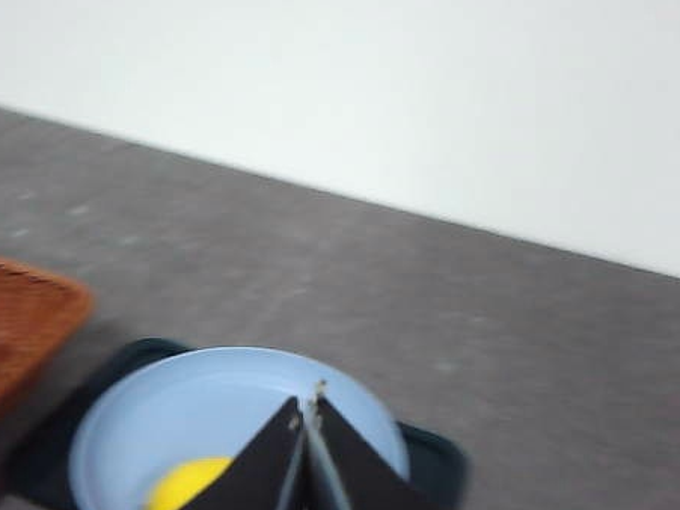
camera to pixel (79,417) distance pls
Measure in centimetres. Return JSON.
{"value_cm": 44.5}
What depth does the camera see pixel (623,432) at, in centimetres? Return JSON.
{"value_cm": 51.8}
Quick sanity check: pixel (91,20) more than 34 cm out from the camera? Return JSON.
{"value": true}
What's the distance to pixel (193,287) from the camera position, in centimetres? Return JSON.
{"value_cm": 60.7}
